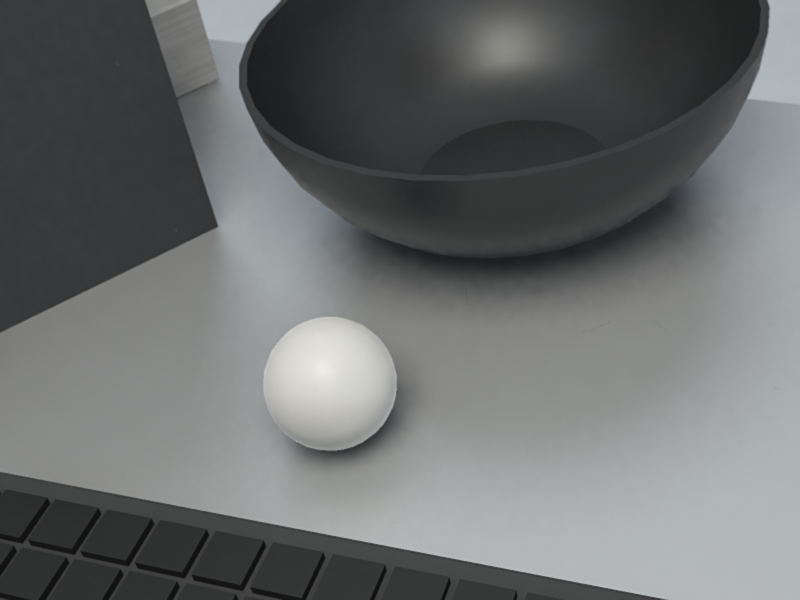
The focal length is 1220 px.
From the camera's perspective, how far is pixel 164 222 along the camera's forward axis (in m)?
0.491

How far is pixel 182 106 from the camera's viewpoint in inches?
23.12

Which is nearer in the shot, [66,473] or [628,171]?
[628,171]

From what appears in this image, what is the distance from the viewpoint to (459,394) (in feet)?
1.344

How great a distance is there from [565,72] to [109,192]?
200 millimetres

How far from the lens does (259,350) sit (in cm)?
44.3

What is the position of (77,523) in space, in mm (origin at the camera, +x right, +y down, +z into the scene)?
(-98, 68, 370)

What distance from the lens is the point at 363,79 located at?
52.3 centimetres

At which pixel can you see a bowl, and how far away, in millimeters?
(498,111), 528 millimeters

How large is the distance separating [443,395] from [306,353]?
58 mm

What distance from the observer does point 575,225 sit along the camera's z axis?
15.88 inches

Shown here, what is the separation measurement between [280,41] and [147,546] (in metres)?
0.223

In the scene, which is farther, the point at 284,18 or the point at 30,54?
the point at 284,18

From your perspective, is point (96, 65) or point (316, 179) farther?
point (96, 65)

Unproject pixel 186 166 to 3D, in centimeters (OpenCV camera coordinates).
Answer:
(-8.5, -5.3, 48.4)

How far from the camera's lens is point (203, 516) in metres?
0.368

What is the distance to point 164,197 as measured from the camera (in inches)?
19.11

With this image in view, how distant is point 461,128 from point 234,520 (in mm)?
225
